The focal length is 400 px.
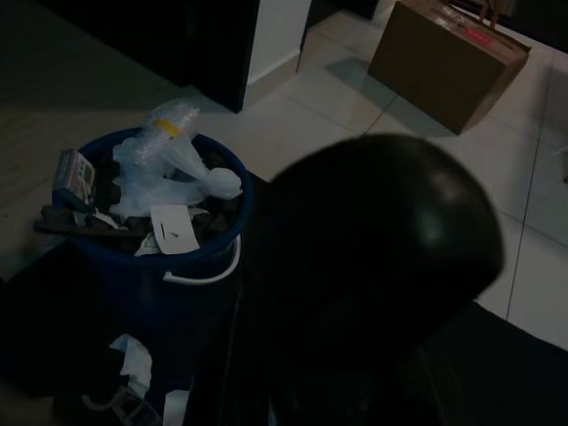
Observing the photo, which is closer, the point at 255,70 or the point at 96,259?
the point at 96,259

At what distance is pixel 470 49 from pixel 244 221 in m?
1.030

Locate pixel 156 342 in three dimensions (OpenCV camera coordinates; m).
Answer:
(-0.225, 0.228, 0.678)

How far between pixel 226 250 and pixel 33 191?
52.0 cm

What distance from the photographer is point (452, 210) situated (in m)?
0.043

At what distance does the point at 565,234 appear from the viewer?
1136 millimetres

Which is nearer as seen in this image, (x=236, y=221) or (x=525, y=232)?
(x=236, y=221)

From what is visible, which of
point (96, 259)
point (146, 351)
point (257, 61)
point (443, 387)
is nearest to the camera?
point (443, 387)

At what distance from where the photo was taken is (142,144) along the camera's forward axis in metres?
0.581

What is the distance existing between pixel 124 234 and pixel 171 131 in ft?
0.572

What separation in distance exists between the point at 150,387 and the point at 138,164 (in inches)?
14.31

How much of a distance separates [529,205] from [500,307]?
437 millimetres

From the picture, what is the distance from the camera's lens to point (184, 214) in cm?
56.9

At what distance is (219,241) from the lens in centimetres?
54.2

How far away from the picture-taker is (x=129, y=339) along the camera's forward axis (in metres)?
0.650

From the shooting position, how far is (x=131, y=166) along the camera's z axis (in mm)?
578

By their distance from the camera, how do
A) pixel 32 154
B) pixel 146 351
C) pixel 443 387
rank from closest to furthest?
pixel 443 387
pixel 146 351
pixel 32 154

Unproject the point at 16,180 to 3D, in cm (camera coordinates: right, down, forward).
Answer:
(-58.9, -7.2, 83.6)

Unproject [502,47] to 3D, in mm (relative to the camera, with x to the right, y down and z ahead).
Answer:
(683, -519, 1225)

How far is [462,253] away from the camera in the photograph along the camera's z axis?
1.72 inches

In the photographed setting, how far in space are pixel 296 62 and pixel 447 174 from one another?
136.6 centimetres

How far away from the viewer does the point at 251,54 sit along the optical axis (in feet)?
3.456

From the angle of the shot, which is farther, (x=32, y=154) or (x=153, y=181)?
(x=32, y=154)
